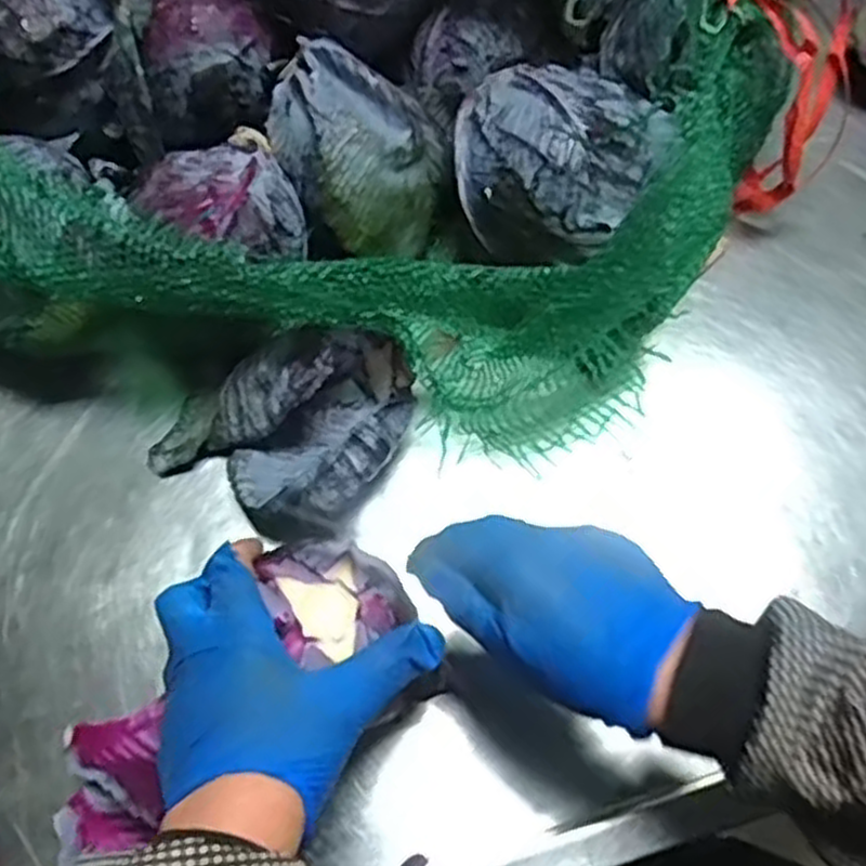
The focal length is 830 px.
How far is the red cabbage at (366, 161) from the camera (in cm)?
56.1
